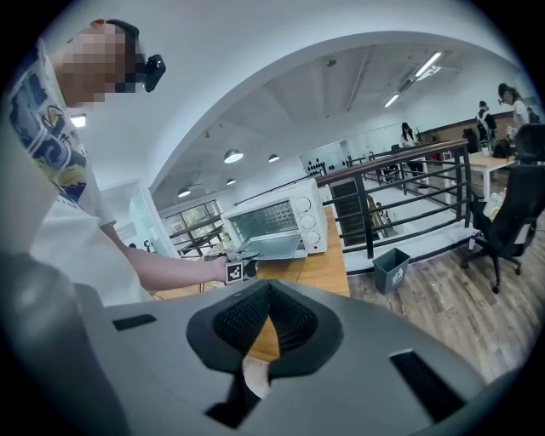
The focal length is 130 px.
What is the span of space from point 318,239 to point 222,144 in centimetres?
463.4

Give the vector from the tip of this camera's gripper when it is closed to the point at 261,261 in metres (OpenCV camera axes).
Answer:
(-0.034, 0.161, 0.467)

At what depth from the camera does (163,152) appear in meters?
1.696

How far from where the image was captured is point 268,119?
360.0 centimetres

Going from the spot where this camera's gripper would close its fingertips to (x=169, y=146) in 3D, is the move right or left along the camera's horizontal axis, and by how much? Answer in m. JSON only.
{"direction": "left", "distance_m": 1.615}

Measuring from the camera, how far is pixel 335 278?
0.339 meters

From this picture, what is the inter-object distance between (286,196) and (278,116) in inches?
175.96

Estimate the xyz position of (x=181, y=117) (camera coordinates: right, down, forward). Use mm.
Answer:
(-1291, -1435, 1363)

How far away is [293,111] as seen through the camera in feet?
11.525

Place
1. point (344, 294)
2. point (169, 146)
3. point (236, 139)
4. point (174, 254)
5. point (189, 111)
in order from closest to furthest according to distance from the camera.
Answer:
point (344, 294) < point (189, 111) < point (169, 146) < point (174, 254) < point (236, 139)

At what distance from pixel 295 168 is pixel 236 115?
12.661 ft

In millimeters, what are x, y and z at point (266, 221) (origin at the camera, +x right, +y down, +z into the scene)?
(-28, 37, 782)

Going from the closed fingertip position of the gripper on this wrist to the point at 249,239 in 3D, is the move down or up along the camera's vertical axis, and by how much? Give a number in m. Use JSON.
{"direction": "down", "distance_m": 0.075}

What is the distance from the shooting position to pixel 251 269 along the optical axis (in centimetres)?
39.6

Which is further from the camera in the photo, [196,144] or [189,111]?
[196,144]

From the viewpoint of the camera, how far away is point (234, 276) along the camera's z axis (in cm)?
31.8

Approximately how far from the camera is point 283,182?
6207mm

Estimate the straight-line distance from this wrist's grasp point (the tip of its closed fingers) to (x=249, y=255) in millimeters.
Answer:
344

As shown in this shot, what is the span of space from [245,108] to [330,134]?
3638mm

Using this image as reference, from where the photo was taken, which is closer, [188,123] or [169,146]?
[188,123]

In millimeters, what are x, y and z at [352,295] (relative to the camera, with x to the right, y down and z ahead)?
(696, 679, 887)

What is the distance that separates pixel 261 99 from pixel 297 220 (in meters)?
3.713

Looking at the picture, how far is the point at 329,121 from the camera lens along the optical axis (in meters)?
4.165

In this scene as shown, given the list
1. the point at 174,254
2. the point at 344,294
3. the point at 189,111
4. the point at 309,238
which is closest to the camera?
the point at 344,294

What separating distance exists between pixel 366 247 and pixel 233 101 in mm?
2156

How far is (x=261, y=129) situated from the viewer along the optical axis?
4.048 m

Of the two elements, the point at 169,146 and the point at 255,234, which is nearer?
the point at 255,234
